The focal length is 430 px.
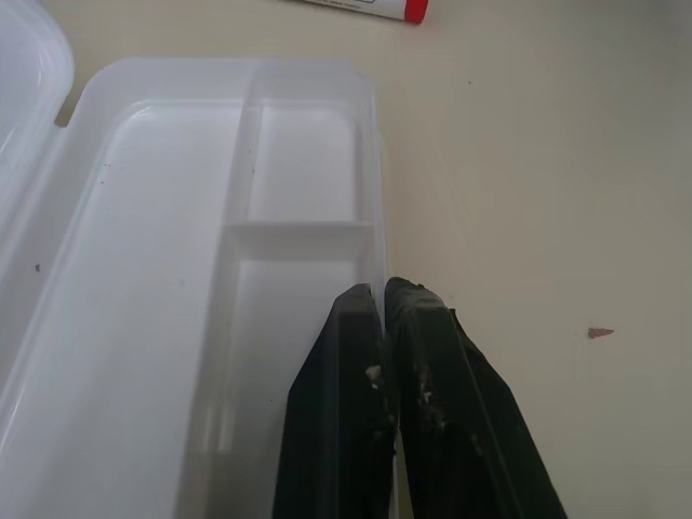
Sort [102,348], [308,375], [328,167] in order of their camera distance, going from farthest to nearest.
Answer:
[328,167], [102,348], [308,375]

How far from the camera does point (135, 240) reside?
118mm

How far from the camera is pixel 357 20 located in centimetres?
18.2

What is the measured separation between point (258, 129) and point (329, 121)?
24 millimetres

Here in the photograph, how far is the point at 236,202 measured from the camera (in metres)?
0.125

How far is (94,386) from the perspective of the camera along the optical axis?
0.099 meters

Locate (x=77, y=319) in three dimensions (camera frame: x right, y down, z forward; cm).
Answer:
(-6.7, 1.5, 10.6)

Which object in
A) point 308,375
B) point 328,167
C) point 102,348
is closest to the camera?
point 308,375

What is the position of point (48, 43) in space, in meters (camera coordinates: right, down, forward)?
(-0.100, -0.073, 0.142)

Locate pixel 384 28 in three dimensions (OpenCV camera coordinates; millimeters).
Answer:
(16, -99, 180)

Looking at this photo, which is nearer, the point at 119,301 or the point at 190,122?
the point at 119,301

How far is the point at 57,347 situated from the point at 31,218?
36 millimetres

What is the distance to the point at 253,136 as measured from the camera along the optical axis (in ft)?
0.458

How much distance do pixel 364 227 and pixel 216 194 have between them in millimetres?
45

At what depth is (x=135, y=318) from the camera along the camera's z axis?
0.106 meters

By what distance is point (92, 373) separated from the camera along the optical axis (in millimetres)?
100

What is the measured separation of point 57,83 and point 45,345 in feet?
0.291

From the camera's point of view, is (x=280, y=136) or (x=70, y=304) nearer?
(x=70, y=304)

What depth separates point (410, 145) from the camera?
0.132m

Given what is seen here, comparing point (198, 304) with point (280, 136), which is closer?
point (198, 304)

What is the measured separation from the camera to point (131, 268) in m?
0.113

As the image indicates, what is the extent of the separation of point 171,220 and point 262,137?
4.1 centimetres

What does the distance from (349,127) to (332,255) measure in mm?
52
